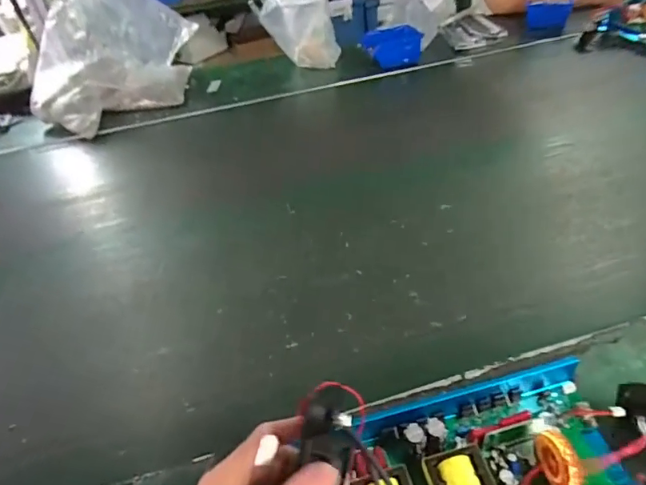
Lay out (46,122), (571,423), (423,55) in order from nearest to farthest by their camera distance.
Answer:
1. (571,423)
2. (46,122)
3. (423,55)

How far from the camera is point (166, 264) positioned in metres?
1.18

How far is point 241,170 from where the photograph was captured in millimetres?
1194

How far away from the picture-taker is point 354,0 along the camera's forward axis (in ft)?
8.41

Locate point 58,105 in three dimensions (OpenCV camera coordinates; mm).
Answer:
(-552, -287, 1001)

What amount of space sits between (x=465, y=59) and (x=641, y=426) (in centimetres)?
92.2

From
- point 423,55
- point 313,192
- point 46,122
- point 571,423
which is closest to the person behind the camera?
point 571,423

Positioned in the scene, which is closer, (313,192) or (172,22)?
(172,22)

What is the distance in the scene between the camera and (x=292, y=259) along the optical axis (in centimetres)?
125.7

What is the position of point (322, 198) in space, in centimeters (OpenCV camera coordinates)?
(-0.1, -12.0, 126.7)

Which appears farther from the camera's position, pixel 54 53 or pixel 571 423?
pixel 54 53

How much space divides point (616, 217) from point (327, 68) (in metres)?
0.76

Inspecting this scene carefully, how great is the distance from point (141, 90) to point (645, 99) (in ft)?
3.70

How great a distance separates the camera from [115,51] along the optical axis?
1.06 m

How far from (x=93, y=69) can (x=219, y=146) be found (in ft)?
1.01

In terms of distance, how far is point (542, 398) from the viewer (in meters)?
0.43

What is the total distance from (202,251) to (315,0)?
658mm

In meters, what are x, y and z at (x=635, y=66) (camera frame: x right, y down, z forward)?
(0.677, -0.383, 0.992)

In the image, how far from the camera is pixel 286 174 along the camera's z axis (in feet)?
4.03

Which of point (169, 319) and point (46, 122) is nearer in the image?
point (46, 122)

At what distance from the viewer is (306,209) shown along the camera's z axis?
1269mm

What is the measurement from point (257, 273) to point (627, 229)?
84.8 centimetres

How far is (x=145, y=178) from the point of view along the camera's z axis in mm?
1098
